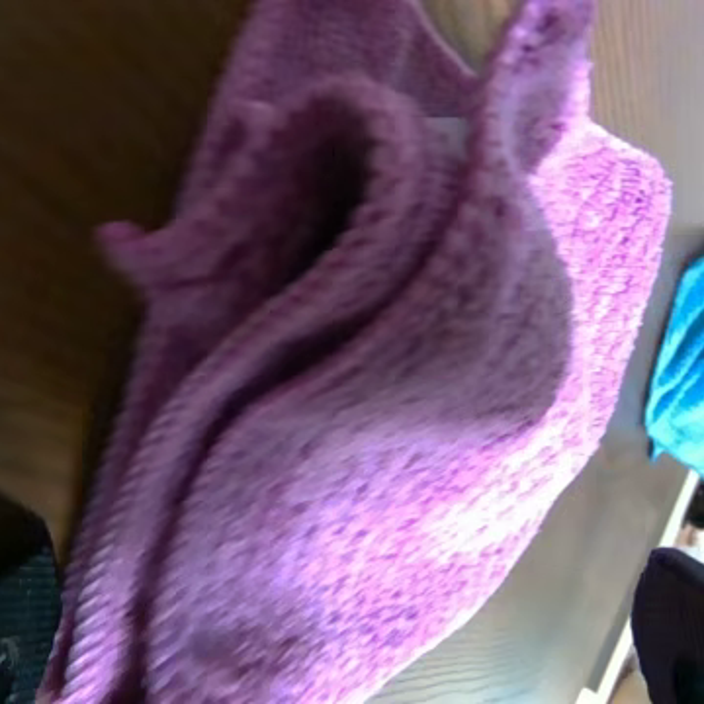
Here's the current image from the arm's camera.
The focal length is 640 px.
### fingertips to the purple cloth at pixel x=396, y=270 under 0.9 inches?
no

